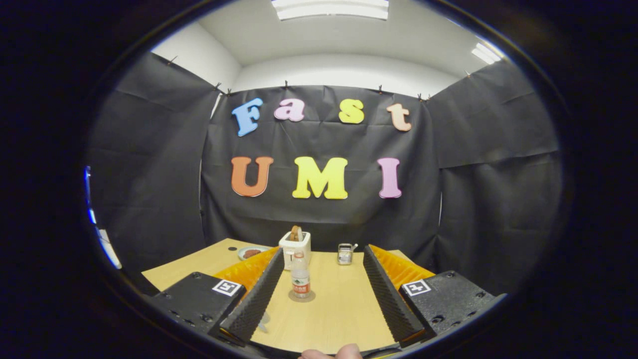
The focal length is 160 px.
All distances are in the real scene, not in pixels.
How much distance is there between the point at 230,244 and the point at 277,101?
1.238 metres

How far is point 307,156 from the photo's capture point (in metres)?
1.034

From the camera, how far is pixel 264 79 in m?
1.286

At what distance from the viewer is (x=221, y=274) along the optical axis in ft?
0.255

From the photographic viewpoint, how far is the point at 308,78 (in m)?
1.247

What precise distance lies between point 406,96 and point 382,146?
2.212 ft

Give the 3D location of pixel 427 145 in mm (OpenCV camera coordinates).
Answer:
(764, -340, 996)

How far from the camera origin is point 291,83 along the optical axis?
1.227 metres

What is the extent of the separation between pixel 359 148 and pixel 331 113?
0.370m

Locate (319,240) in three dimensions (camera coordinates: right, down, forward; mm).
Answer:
(-28, 369, 920)

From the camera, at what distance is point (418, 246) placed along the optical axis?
0.897 m

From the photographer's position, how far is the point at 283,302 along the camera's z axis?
374 mm

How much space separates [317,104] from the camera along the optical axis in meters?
1.109

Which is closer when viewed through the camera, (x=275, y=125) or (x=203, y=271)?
(x=203, y=271)

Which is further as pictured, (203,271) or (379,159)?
(379,159)

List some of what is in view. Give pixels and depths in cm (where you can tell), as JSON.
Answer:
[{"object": "plate", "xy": [251, 253]}, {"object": "coaster", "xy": [302, 297], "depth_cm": 40.9}, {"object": "small metal-looking cup", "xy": [345, 254], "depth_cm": 68.9}, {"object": "white toaster", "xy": [294, 248], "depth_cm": 58.7}]

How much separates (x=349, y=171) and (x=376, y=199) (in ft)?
0.834
